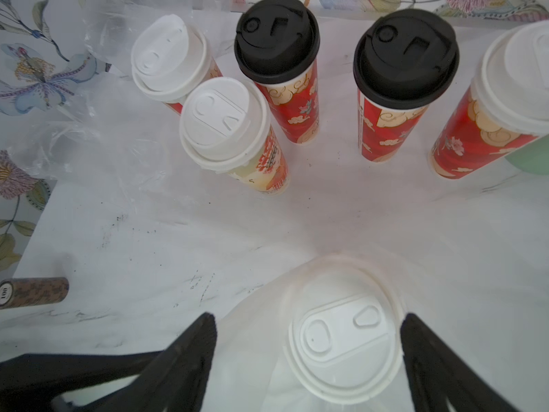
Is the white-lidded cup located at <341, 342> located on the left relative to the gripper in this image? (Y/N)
N
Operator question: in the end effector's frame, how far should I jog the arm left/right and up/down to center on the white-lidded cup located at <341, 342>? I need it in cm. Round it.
2 to the right and 6 down
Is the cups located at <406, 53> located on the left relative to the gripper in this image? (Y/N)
N
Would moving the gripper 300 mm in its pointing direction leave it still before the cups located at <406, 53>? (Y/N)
N
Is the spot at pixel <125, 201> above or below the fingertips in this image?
above
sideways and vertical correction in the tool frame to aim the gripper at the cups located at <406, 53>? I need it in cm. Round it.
8 to the right and 10 up
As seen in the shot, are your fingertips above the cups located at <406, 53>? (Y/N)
N
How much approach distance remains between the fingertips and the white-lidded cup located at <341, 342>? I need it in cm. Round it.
3
